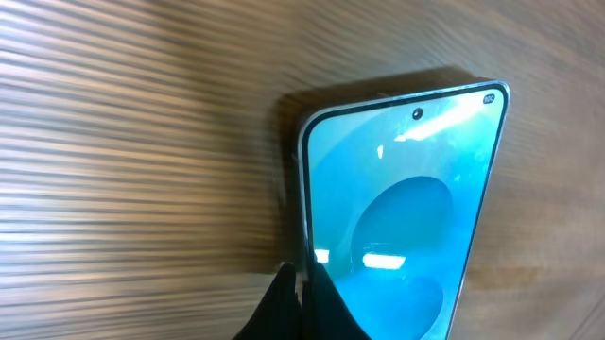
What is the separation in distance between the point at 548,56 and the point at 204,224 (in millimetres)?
129

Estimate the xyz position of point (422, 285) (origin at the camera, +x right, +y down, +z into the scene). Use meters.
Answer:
(0.046, 0.044, 0.118)

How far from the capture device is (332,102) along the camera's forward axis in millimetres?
82

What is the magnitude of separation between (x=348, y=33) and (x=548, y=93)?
0.302 ft

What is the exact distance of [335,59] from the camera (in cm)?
7.8

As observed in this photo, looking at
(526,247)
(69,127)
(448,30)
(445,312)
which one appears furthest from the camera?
(526,247)

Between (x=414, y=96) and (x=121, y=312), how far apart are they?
0.331 feet

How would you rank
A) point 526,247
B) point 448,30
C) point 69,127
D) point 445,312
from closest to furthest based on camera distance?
point 69,127, point 448,30, point 445,312, point 526,247

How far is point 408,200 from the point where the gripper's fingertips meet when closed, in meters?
0.042

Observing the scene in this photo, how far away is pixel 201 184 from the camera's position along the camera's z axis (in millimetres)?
78

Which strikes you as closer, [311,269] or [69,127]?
[69,127]

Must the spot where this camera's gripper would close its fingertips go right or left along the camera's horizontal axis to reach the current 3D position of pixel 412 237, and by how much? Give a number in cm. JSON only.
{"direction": "right", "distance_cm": 3.8}

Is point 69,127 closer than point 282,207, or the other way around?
point 69,127

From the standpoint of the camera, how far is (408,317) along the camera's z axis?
4.86 inches

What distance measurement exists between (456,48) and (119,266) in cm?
11.3

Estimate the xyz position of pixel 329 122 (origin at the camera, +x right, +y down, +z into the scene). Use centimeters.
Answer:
(0.6, -1.2, 7.5)

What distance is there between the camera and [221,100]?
71 mm

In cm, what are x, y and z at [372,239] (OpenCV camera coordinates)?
(2.2, 2.2, 9.8)

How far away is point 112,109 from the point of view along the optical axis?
6.3 cm

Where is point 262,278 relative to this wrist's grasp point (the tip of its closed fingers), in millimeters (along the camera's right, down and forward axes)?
(-12, 1, 3)

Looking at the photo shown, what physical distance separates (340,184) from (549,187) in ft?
0.410

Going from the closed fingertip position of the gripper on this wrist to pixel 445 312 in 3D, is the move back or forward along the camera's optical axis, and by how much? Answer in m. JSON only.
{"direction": "forward", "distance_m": 0.038}

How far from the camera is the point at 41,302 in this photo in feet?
0.245

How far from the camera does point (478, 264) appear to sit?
150 millimetres

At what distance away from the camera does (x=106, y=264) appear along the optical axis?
77 mm

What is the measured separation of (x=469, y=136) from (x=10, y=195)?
0.117m

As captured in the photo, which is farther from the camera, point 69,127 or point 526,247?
point 526,247
